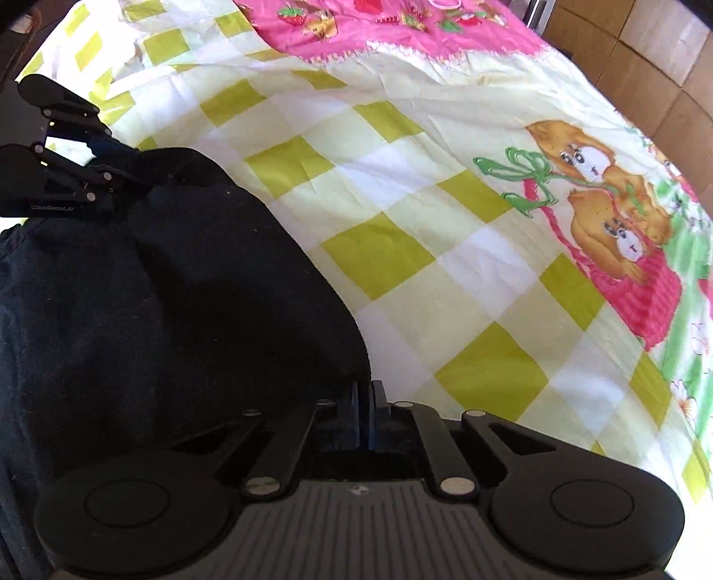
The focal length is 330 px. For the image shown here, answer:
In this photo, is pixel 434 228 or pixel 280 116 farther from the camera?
pixel 280 116

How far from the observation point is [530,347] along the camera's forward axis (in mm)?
191

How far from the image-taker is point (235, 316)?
0.499 feet

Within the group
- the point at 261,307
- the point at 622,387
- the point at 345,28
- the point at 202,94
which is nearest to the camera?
the point at 261,307

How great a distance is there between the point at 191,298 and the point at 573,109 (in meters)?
0.678

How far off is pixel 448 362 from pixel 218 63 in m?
0.395

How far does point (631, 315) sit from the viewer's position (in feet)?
0.722

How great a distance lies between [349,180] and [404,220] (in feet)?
0.181

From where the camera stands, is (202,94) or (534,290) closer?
(534,290)

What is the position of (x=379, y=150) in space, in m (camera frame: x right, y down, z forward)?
(0.018, -0.138, 0.262)

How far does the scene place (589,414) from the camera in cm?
17.1

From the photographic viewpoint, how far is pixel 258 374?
0.143 m

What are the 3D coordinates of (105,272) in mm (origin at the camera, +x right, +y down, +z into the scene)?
(-144, -22, 148)

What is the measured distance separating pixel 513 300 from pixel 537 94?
0.499 m

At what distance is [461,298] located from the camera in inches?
8.00

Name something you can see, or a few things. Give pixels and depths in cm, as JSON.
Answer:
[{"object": "checked bedspread", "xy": [401, 188], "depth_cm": 24.5}, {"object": "checked quilt", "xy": [401, 249], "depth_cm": 21.6}, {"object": "black pants", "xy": [156, 312], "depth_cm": 14.4}]

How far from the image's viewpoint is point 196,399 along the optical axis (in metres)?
0.129

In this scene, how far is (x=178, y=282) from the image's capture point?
15.6 cm
